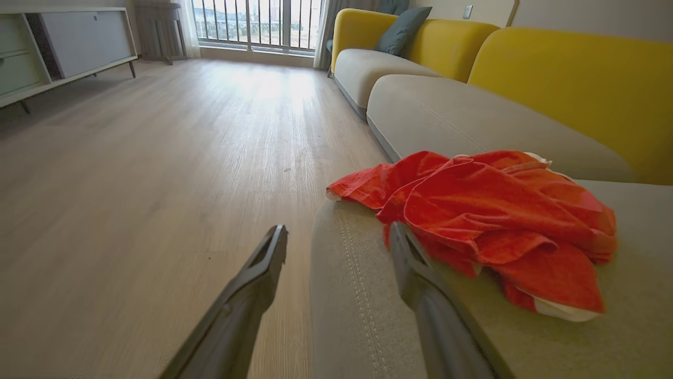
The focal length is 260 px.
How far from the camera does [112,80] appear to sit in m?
2.059

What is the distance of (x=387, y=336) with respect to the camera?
228mm

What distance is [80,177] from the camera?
3.089ft

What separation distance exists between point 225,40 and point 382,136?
2.992 meters

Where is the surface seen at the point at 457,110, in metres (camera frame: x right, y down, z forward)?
(0.421, -0.270, 0.894)

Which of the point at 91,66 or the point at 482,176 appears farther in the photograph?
the point at 91,66

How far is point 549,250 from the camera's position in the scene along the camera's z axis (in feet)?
0.714

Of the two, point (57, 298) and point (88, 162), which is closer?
point (57, 298)

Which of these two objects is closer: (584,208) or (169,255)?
(584,208)

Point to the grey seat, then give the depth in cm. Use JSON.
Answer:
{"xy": [358, 315], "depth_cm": 25.8}

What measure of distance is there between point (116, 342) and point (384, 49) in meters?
2.485

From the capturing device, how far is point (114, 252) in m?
0.686

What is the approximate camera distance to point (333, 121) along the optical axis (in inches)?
67.59

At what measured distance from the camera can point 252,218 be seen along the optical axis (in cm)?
85.6

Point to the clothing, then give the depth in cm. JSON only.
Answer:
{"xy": [493, 221], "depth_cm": 23.6}

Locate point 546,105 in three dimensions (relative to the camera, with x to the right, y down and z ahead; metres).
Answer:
(0.911, -0.364, 1.104)

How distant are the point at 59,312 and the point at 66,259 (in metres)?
0.171

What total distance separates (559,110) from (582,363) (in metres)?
1.210

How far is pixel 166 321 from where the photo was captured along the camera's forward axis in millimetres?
555
